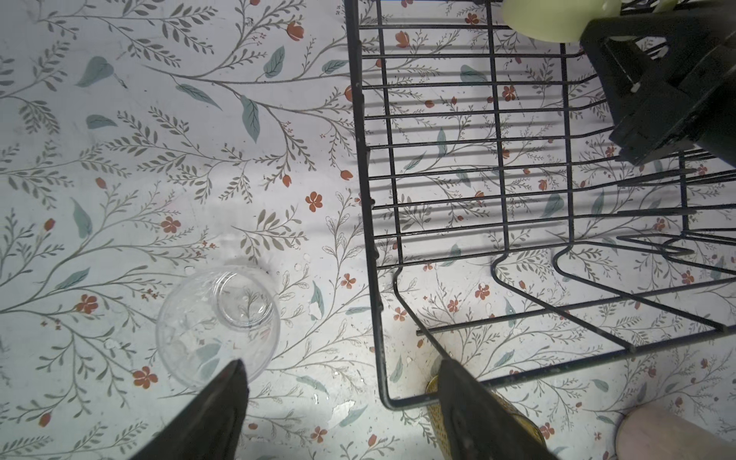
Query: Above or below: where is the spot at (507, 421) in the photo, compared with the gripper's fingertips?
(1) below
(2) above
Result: 1
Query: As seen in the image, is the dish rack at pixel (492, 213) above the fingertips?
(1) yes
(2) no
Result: 1
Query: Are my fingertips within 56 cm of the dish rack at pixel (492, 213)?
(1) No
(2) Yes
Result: 2
